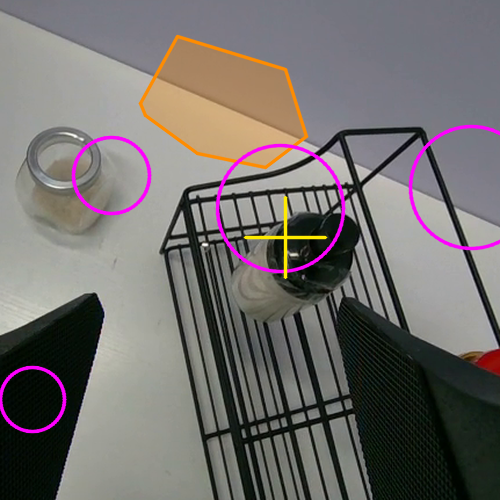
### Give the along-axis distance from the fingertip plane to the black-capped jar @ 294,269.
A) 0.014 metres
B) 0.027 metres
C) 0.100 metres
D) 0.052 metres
C)

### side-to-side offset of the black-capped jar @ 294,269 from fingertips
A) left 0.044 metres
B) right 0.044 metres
B)

